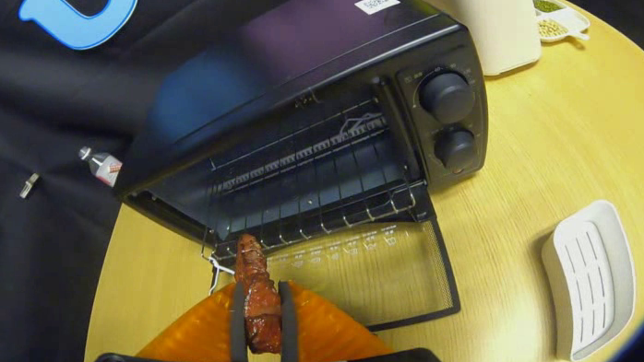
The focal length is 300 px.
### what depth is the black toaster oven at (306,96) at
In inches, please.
Approximately 7in.

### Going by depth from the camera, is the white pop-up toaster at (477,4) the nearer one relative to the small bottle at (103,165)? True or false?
True.

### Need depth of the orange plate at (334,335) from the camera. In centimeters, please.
Approximately 9cm.

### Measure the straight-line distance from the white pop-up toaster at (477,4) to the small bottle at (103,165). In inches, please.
Approximately 26in.

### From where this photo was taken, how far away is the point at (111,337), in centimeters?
Approximately 37cm.

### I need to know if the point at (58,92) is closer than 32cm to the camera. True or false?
False.

